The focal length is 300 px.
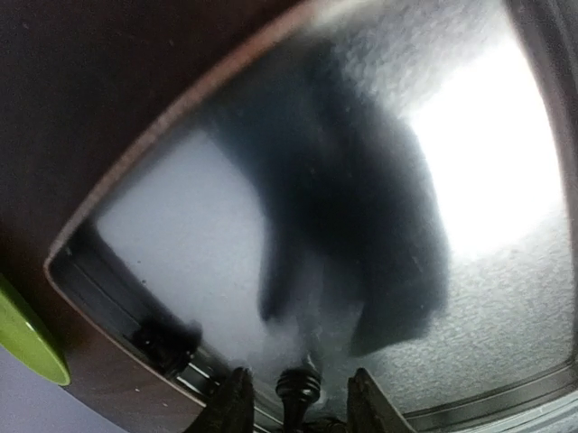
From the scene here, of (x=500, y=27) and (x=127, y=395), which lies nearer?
(x=500, y=27)

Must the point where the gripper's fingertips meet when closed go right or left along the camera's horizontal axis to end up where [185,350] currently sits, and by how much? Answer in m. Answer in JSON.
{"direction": "left", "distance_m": 0.047}

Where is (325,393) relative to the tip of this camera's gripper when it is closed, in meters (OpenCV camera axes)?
(0.012, 0.022, 0.028)

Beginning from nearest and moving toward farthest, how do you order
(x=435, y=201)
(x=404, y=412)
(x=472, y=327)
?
(x=435, y=201), (x=472, y=327), (x=404, y=412)

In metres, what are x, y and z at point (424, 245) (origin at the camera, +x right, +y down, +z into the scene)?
(0.032, 0.005, 0.072)

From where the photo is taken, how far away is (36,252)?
0.353 feet

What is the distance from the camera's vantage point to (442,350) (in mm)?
94

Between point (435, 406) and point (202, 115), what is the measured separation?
6.09 inches

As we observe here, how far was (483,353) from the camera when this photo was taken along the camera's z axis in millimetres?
92

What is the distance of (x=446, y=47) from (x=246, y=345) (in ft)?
0.363

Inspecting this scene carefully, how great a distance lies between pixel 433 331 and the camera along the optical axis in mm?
89

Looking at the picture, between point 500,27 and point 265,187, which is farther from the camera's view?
point 265,187

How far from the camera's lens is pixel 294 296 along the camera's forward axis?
0.291 feet

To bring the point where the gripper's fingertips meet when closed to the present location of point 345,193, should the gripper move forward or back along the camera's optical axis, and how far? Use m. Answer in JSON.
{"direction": "back", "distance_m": 0.025}

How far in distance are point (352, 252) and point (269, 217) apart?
23 mm

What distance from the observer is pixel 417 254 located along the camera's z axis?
0.242 ft

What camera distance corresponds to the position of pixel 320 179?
2.64 inches

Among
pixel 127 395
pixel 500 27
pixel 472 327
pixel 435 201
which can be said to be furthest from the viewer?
pixel 127 395

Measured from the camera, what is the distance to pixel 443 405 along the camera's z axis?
0.389ft

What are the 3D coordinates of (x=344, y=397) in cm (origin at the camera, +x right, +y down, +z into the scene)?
(2.1, 7.8, 12.1)

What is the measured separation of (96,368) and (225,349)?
13.9cm

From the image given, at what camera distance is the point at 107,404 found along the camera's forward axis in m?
0.226

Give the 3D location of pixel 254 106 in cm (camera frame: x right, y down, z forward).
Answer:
(-0.9, -2.5, 6.0)

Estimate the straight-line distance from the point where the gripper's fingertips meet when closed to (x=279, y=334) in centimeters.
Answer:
1.8

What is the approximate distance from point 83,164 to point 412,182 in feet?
0.303

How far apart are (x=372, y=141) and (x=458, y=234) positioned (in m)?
0.033

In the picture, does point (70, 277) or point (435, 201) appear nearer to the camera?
point (435, 201)
